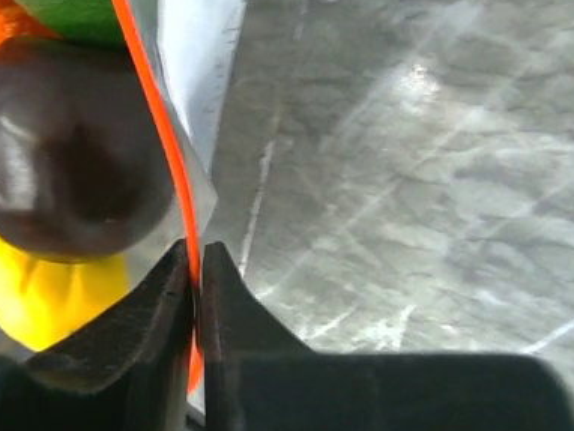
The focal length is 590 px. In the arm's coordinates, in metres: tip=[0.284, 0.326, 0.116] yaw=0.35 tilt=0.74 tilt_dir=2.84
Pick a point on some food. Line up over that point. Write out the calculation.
Food: pixel (62, 155)
Where the gripper would land: (364, 136)
Error right in the picture ≈ -0.033 m
Error up in the picture ≈ 0.023 m (measured parallel to the ground, though from here the point appears below the landing spot)
Picture right, in the arm's axes = (cos(yaw), sin(yaw)) = (cos(0.35), sin(0.35)) = (0.939, 0.343)
Picture up, in the arm's axes = (-sin(yaw), cos(yaw)) = (-0.343, 0.939)
Move = error right * picture right + error up * picture up = -0.033 * (0.939, 0.343) + 0.023 * (-0.343, 0.939) = (-0.039, 0.010) m
Goal = tip + move = (0.284, 0.326) + (-0.039, 0.010) = (0.245, 0.336) m
Distance to move = sqrt((-0.039)^2 + 0.010^2) = 0.040 m
Lined up before moving (within 0.02 m)? 0.040 >= 0.02, so no
